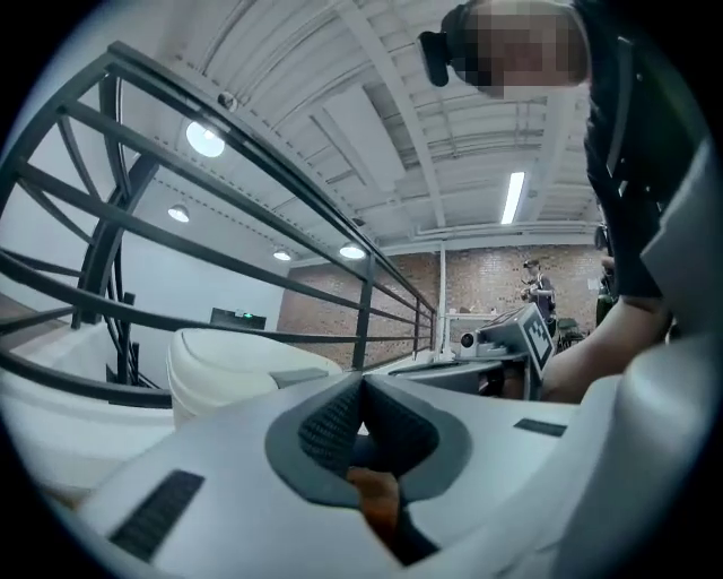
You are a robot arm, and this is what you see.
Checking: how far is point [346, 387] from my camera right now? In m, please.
About 0.09 m from the camera.
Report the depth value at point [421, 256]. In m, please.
Looks like 5.11 m.
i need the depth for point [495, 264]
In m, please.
Approximately 3.95 m.
